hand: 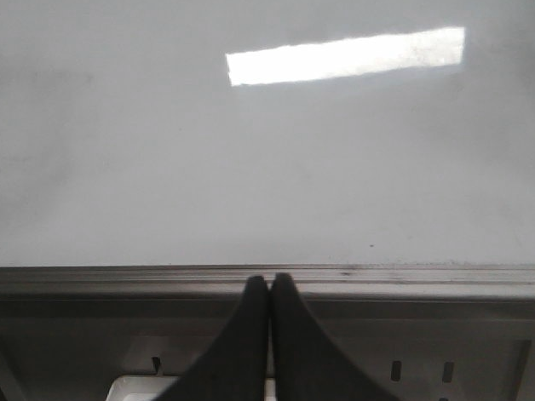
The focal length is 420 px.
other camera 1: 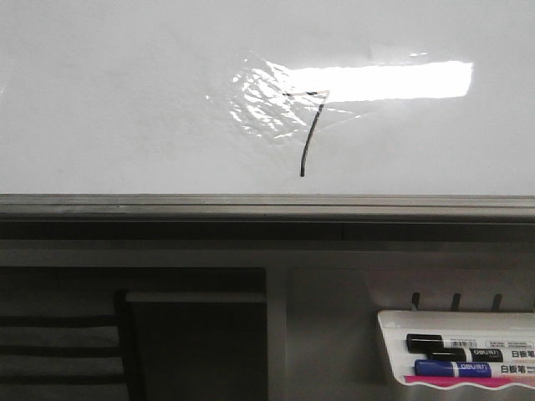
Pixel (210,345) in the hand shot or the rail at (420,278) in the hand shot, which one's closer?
Pixel (210,345) in the hand shot is closest.
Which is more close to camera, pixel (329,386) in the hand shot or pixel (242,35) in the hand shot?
Pretty sure it's pixel (329,386) in the hand shot.
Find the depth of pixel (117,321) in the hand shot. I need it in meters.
Somewhere near 0.295 m.
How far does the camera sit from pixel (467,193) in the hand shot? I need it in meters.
0.249 m from the camera.
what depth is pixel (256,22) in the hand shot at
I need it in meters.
Looks like 0.287 m.
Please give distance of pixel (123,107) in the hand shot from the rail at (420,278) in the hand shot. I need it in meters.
0.223 m
